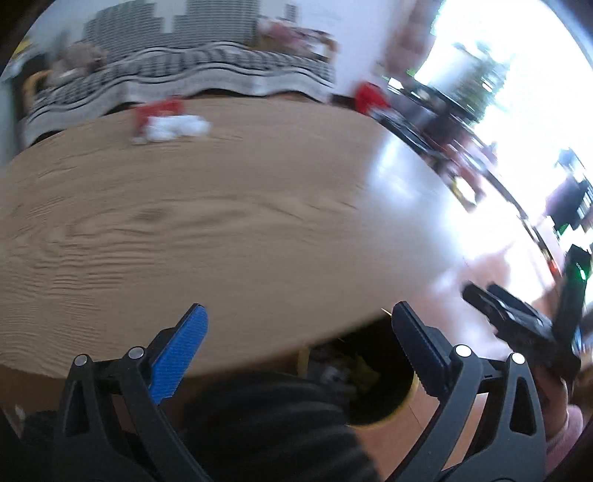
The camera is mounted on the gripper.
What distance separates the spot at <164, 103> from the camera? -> About 11.3in.
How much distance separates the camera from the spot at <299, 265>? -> About 8.8in.
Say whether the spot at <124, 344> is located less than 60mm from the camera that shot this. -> No.
